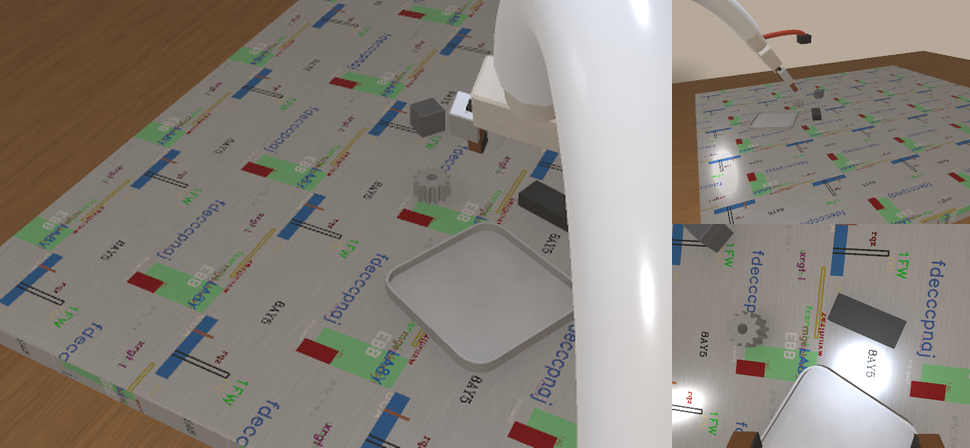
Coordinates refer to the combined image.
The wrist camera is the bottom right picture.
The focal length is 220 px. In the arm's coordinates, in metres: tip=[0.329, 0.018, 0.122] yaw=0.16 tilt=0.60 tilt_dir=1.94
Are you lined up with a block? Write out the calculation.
Block: at (867, 320)
Spot straight below the gripper: (852, 396)
Gap right in the image: about 0.014 m
Gap up in the image: about 0.078 m
Image right, in the arm's axes = (cos(yaw), sin(yaw)) = (cos(0.16), sin(0.16)) = (0.987, 0.159)
Image up, in the arm's axes = (-sin(yaw), cos(yaw)) = (-0.159, 0.987)
Move = gap right * image right + gap up * image up = 0.014 * (0.987, 0.159) + 0.078 * (-0.159, 0.987) = (0.001, 0.079) m
New position = tip + move = (0.329, 0.018) + (0.001, 0.079) = (0.330, 0.097) m
Distance to move = sqrt(0.001^2 + 0.079^2) = 0.079 m
Lined up (within 0.02 m)? 0.079 >= 0.02, so no
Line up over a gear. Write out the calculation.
Gear: at (741, 328)
Spot straight below the gripper: (852, 396)
Gap right in the image: about -0.120 m
Gap up in the image: about 0.069 m
Image right, in the arm's axes = (cos(yaw), sin(yaw)) = (cos(0.16), sin(0.16)) = (0.987, 0.159)
Image up, in the arm's axes = (-sin(yaw), cos(yaw)) = (-0.159, 0.987)
Move = gap right * image right + gap up * image up = -0.120 * (0.987, 0.159) + 0.069 * (-0.159, 0.987) = (-0.129, 0.049) m
New position = tip + move = (0.329, 0.018) + (-0.129, 0.049) = (0.200, 0.067) m
Distance to move = sqrt((-0.129)^2 + 0.049^2) = 0.138 m
Lined up to begin with (within 0.02 m)? 0.138 >= 0.02, so no
